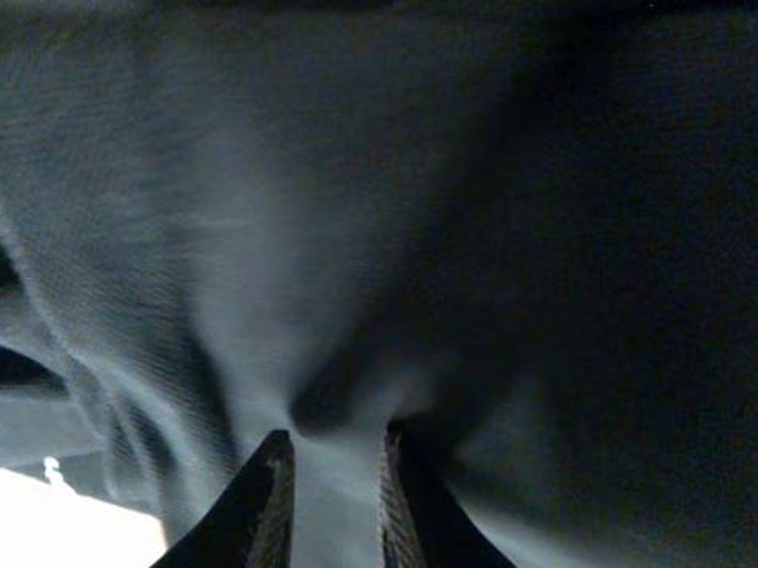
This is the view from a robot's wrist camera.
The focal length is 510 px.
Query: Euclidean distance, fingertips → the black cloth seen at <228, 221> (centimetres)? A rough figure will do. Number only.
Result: 5
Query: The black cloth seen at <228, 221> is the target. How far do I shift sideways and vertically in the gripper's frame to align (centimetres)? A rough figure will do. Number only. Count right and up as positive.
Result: -2, 4
